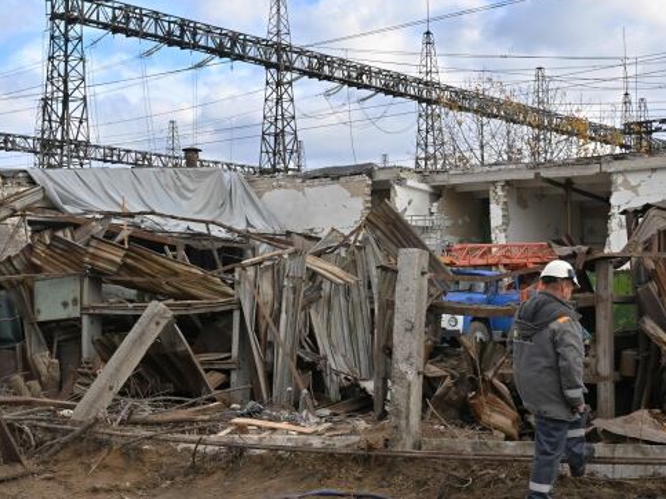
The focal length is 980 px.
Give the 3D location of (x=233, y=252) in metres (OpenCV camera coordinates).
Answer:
(-1.99, 0.07, 19.65)

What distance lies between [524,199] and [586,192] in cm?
164

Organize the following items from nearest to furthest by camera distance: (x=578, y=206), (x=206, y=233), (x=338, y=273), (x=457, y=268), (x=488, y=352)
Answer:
(x=488, y=352)
(x=338, y=273)
(x=457, y=268)
(x=206, y=233)
(x=578, y=206)

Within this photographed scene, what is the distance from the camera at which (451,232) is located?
27526mm

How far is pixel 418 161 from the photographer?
44.1 m

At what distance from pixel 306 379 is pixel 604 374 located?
375 centimetres

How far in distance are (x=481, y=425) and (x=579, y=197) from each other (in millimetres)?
20159

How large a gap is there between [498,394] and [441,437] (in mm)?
885

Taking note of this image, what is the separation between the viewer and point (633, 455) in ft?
23.5

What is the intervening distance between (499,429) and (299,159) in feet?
127

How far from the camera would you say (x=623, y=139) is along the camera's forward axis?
42.3 metres

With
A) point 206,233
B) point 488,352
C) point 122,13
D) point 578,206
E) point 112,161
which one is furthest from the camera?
point 112,161

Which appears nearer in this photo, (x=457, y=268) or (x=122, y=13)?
(x=457, y=268)

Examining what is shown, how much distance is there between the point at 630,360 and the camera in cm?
886

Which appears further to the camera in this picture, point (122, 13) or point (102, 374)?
point (122, 13)

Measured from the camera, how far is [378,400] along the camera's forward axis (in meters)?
9.83

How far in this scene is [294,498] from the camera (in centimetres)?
751

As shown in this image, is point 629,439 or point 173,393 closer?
point 629,439

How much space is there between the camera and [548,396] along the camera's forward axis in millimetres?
6306

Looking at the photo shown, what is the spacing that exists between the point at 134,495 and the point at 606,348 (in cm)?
420

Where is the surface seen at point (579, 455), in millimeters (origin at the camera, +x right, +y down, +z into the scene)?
(1683, 1407, 6750)

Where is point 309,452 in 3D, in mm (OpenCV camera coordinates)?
(-194, 1681, 8129)

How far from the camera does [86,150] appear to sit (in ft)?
135
